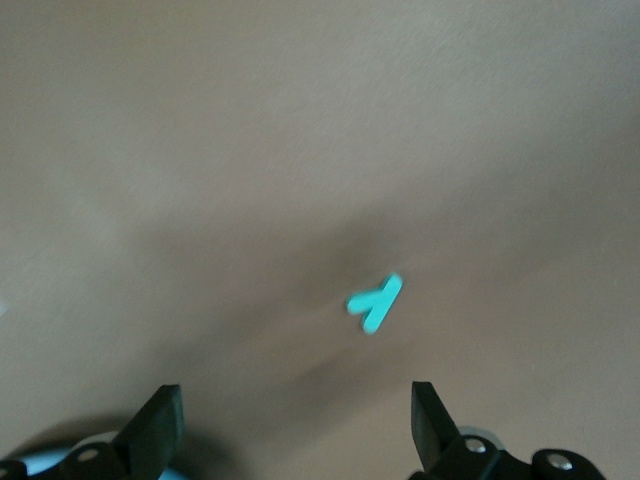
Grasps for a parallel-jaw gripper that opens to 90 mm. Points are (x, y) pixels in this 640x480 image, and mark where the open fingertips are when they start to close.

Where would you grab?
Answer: [[344, 286], [391, 323]]

